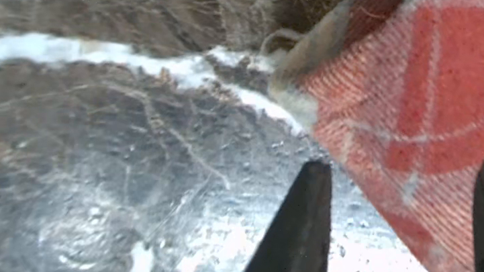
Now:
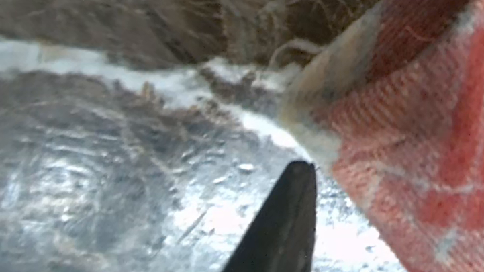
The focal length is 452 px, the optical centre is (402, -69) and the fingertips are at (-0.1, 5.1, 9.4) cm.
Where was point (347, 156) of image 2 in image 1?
[323, 117]
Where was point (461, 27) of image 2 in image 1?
[405, 6]
